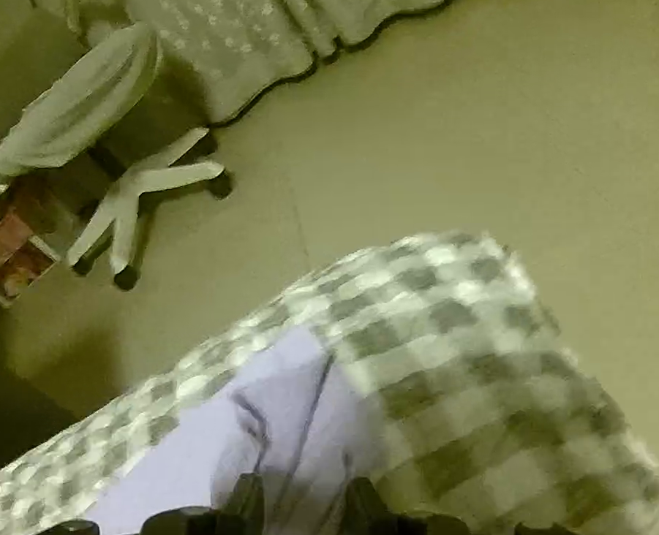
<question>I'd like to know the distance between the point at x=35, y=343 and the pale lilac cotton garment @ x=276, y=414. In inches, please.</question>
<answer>57 inches</answer>
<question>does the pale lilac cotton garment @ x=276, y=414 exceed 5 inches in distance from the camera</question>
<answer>yes</answer>
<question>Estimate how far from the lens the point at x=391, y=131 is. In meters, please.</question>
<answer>1.16 meters</answer>
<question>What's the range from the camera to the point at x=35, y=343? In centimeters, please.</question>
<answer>138 centimeters</answer>
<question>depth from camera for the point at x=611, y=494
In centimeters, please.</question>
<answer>14 centimeters</answer>
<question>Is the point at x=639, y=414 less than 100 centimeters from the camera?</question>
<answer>yes</answer>
